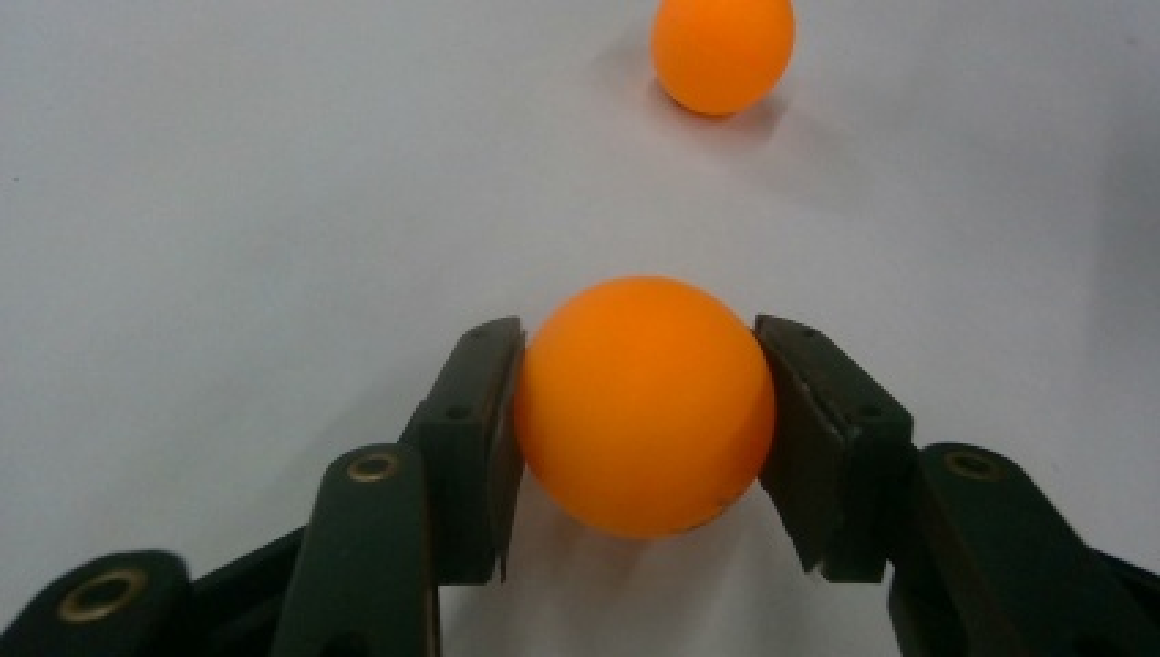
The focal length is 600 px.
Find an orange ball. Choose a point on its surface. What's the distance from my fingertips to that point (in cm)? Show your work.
Where the fingertips would meet: pixel (631, 368), depth ~ 11.4 cm
Orange ball: pixel (723, 39), depth ~ 15.3 cm
Forward = object depth - fingertip depth = 15.3 - 11.4 = 3.9 cm
Right of the fingertips ~ 2.8 cm
Down from the fingertips ~ -8.2 cm
Straight-line distance = sqrt(forward**2 + right**2 + down**2) = sqrt(3.9**2 + 2.8**2 + (-8.2)**2) = 9.5 cm
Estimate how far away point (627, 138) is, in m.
0.171
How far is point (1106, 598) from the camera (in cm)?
4.8
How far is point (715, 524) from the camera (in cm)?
11.5
